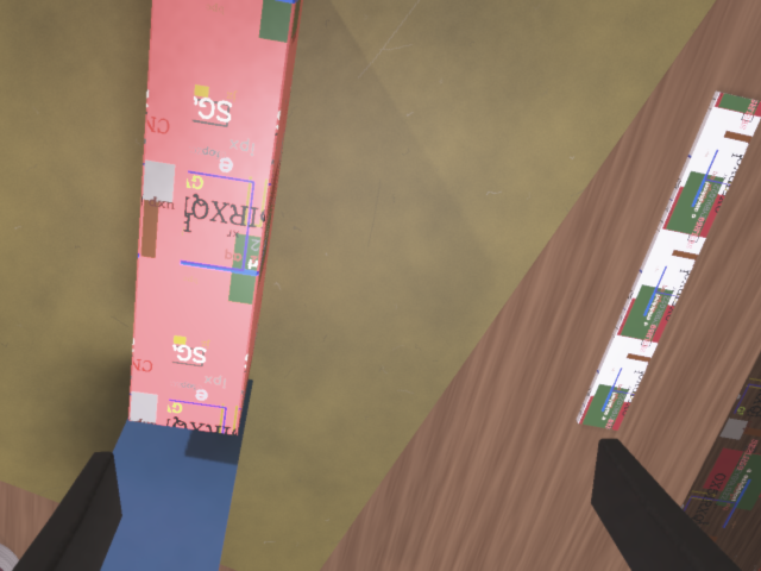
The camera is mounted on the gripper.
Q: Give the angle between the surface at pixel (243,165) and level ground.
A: About 0 deg
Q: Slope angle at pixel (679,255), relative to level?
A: About 0 deg
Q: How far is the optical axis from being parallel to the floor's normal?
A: About 24 deg
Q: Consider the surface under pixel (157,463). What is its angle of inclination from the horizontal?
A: About 90 deg
